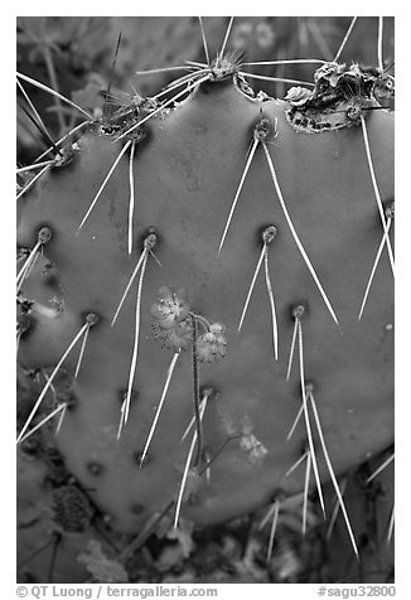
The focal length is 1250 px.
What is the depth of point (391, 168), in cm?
59.6
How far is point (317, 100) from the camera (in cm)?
57.6
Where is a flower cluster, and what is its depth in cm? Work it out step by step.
Position in the image: (183, 327)
Edge pixels: (155, 301), (222, 357)
Size in pixels = sqrt((222 - 155)^2 + (357 - 301)^2) = 87 px
True size: about 3.8 cm
Depth = focal length * true size / size in pixels = 1250 * 3.8 / 87 = 54.6 cm
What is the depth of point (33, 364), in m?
0.64
